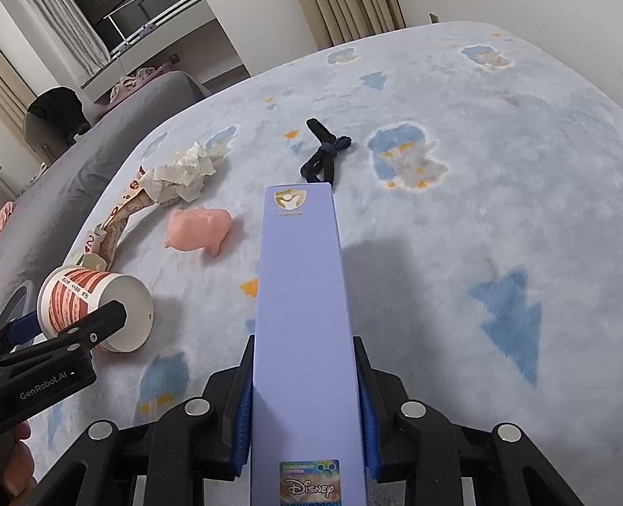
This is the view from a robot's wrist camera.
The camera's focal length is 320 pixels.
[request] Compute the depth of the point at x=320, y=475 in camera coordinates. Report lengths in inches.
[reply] Roughly 2.8 inches.
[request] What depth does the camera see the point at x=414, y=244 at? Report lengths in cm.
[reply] Estimated at 17.1 centimeters.
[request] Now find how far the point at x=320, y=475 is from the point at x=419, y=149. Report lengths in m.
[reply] approx 0.216 meters
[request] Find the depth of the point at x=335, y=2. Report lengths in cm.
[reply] That's 140.8 centimeters.
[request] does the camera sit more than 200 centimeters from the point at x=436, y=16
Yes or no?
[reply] No.
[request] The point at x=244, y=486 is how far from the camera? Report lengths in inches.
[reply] I'd say 4.7 inches.
